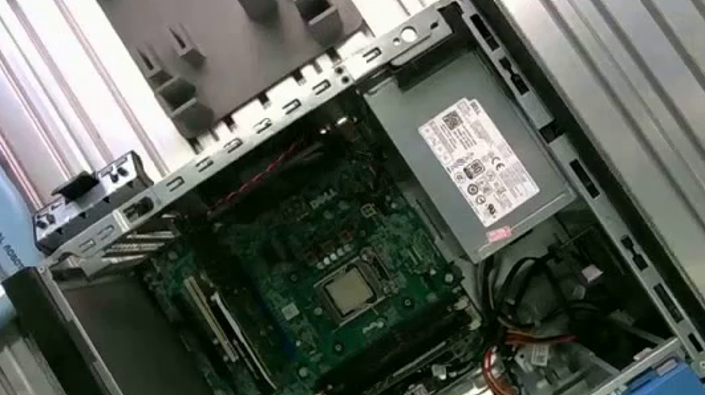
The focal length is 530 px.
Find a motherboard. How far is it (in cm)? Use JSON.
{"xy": [291, 329], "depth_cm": 48.8}
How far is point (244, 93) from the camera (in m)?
0.526
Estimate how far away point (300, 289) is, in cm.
48.9
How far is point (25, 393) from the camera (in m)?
0.523
